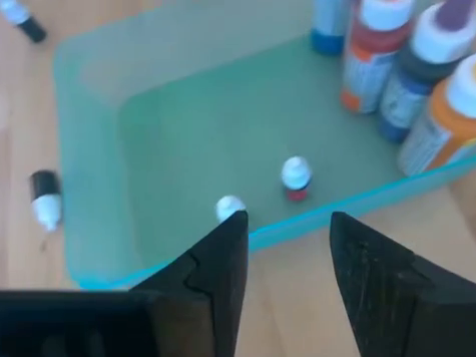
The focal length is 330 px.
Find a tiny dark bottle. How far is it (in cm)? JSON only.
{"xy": [17, 15], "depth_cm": 30.8}
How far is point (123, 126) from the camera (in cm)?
28.2
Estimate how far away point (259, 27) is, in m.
0.302
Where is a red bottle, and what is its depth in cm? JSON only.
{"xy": [382, 23], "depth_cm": 17.7}
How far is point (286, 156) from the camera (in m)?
0.249
